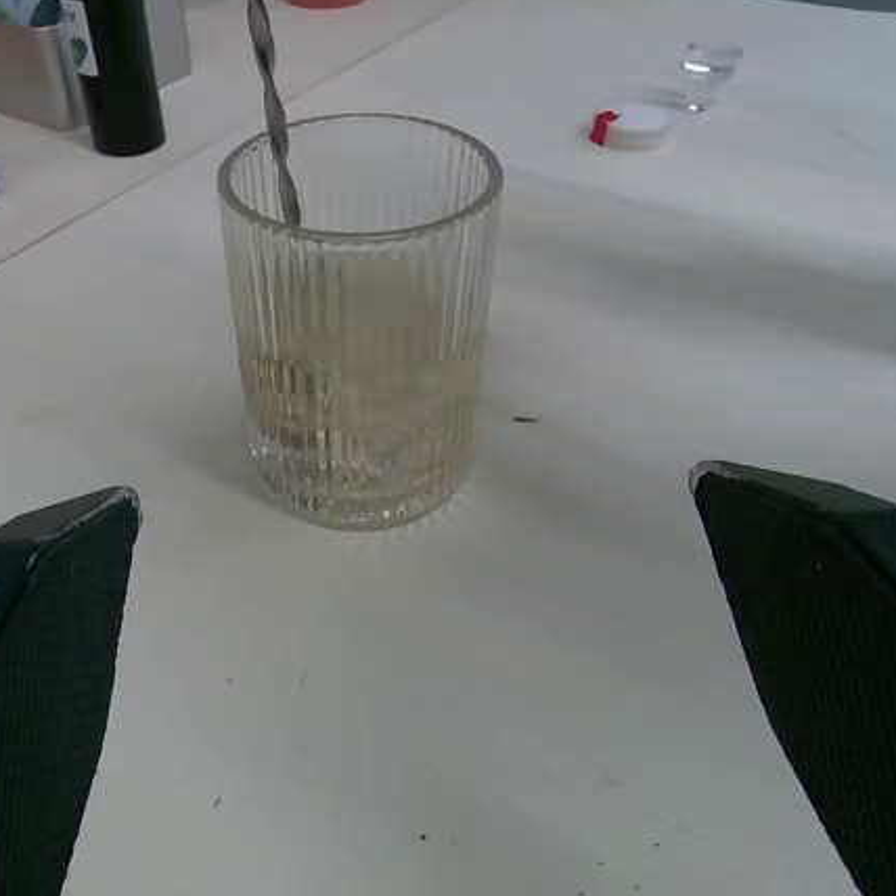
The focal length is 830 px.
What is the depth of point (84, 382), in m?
0.29
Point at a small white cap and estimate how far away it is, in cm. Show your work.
Pixel: (626, 124)
Edge pixels: (593, 126), (673, 126)
Size in the image = 673 - 593 = 80 px
Actual size: about 3.9 cm
Depth = focal length * actual size / size in the image = 830 * 3.9 / 80 = 40.5 cm
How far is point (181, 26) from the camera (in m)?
0.48
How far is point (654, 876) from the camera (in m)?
0.16
